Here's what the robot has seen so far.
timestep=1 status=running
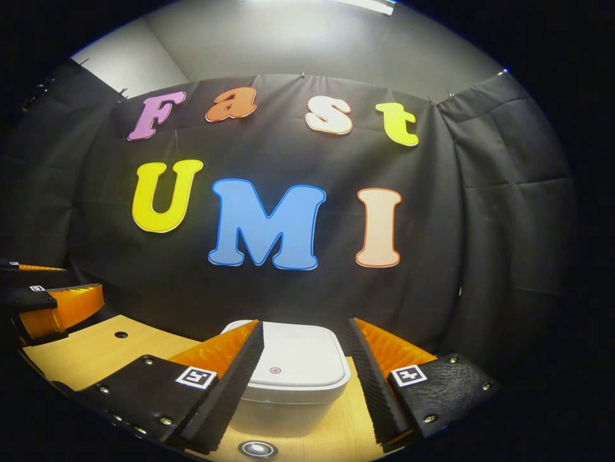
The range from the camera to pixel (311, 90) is 61.7 centimeters.
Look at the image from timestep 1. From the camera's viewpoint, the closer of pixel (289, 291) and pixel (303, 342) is pixel (303, 342).
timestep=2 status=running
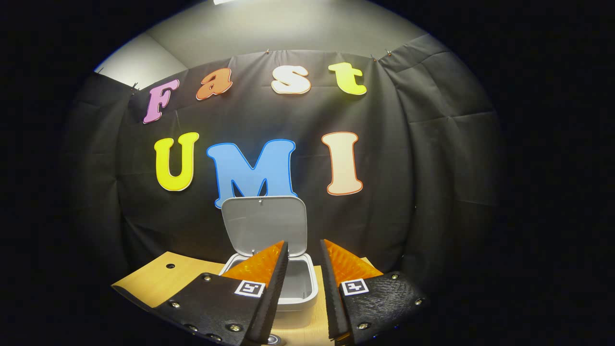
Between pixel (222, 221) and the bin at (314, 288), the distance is 48.4 centimeters.
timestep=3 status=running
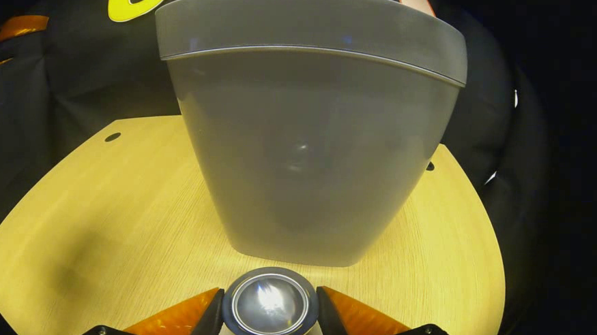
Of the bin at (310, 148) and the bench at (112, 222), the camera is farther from the bench.
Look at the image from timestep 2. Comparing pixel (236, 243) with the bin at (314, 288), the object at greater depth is pixel (236, 243).
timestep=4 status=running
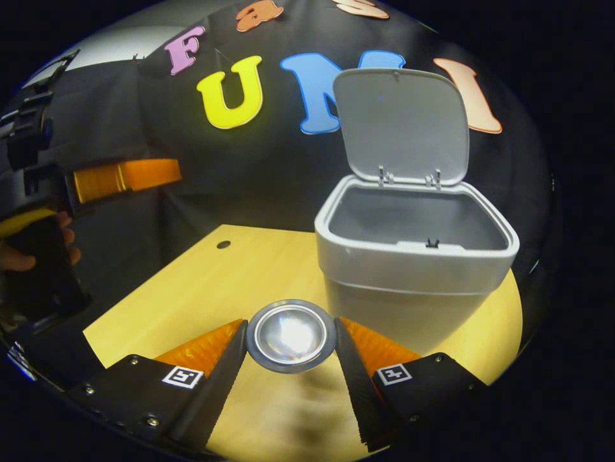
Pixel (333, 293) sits 17.4 centimeters from the camera.
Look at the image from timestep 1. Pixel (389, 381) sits 6.0 centimeters from the camera.
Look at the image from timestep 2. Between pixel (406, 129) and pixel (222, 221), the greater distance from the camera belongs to pixel (406, 129).
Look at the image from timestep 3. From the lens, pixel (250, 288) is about 11.1 centimeters away.
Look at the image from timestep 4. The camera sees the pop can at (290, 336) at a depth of 11.3 centimeters.
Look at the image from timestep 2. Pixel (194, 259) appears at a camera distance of 51.8 centimeters.
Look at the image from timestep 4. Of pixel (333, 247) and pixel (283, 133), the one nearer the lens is pixel (333, 247).
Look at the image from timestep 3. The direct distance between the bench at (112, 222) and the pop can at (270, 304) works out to 30.1 centimeters.
